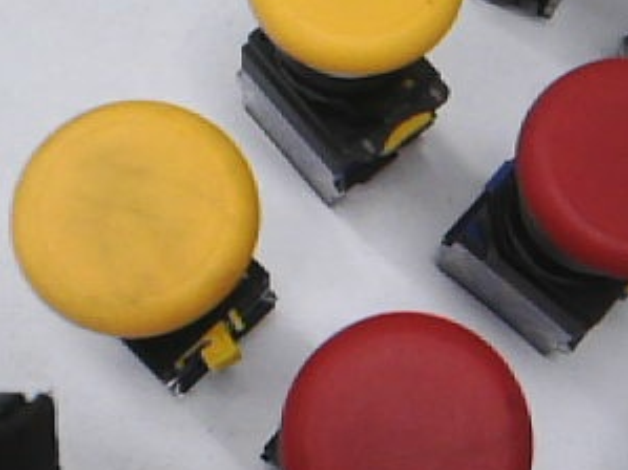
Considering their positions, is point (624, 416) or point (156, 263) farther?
point (624, 416)

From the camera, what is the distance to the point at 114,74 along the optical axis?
0.249 m

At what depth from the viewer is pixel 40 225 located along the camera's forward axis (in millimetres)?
160

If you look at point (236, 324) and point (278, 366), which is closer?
point (236, 324)

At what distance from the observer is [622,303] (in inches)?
9.36

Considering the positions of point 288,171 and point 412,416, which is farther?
point 288,171

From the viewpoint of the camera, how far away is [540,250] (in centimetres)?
19.2

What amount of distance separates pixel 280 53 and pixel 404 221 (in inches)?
2.49

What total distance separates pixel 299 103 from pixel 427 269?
0.178 feet

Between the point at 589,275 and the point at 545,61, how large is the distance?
0.080 meters

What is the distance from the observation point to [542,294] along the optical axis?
204mm

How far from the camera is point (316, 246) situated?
23.9cm

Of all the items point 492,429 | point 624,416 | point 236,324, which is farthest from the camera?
point 624,416

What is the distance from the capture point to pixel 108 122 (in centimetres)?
16.5

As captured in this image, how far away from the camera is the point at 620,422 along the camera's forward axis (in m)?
0.230

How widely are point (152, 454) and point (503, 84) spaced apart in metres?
0.120

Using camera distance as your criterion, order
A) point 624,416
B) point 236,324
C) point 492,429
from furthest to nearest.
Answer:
point 624,416 → point 236,324 → point 492,429

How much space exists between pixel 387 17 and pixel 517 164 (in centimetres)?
3.3

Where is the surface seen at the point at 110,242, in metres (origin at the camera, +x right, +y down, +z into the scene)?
(-0.031, 0.001, 0.159)

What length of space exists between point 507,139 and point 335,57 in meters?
0.088

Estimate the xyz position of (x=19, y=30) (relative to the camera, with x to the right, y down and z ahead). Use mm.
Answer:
(-70, -49, 251)

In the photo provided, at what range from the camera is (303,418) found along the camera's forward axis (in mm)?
154

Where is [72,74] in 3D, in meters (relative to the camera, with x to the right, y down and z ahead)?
(-0.057, -0.038, 0.248)
